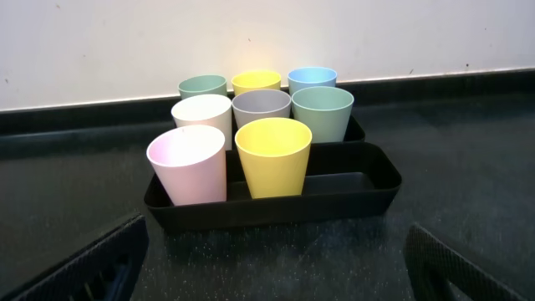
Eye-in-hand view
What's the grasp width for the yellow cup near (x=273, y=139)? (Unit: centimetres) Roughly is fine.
7 centimetres
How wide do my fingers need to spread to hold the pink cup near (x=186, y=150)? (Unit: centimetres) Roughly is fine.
7 centimetres
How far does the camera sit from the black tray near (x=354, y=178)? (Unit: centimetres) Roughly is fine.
34 centimetres
